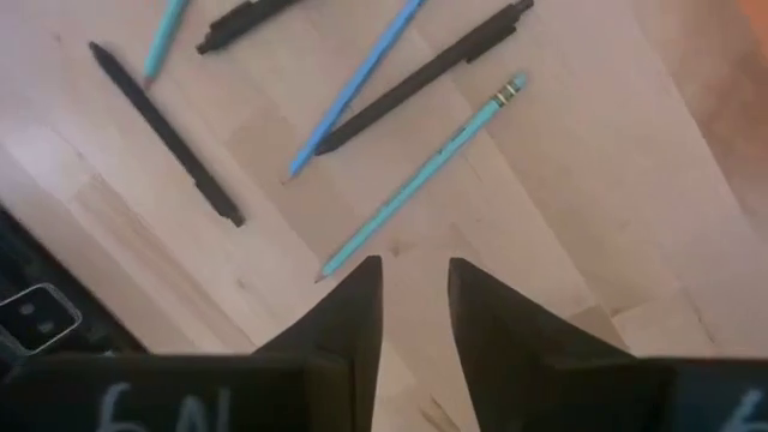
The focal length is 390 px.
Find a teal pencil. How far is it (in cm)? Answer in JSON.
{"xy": [419, 174], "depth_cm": 24.0}
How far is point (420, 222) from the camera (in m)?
0.25
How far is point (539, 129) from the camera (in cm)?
22.2
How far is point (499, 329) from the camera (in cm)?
7.1
